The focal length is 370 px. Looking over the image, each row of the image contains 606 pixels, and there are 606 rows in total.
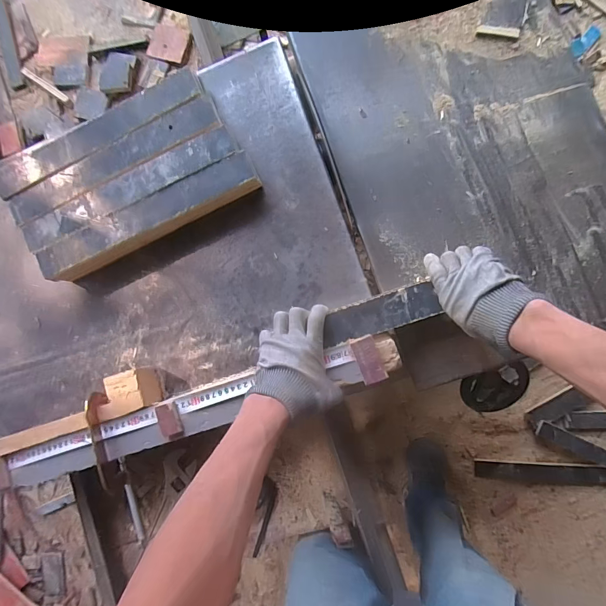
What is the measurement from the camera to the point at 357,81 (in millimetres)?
581

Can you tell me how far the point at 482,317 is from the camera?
17.26 inches

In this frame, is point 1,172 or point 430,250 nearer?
point 430,250

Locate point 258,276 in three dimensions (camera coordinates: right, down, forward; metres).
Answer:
(-0.072, -0.042, 0.592)

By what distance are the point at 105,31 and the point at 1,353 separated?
65.8 cm

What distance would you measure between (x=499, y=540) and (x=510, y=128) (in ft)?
4.197

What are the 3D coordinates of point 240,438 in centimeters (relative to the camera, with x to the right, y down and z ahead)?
(-6.5, 14.1, 38.1)

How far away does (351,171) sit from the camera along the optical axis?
576 mm

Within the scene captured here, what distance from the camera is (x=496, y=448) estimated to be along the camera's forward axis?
1235mm

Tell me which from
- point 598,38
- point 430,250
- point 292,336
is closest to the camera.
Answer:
point 292,336

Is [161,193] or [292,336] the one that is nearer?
[292,336]

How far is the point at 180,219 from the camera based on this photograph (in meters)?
0.567

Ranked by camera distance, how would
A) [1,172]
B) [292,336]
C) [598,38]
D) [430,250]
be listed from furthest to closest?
[598,38]
[1,172]
[430,250]
[292,336]

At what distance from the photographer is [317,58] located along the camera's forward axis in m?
0.590

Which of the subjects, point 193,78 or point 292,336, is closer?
point 292,336

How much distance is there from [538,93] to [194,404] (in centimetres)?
68.8

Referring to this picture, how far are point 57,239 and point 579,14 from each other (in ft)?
5.379

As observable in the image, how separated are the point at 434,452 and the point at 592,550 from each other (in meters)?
0.586

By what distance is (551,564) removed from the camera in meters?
1.193

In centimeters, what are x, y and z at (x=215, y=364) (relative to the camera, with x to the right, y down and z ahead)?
(-14.4, 10.1, 59.8)

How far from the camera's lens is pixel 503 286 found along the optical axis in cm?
43.4

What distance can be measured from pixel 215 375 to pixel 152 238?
0.243 metres

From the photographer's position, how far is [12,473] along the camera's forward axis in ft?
1.889
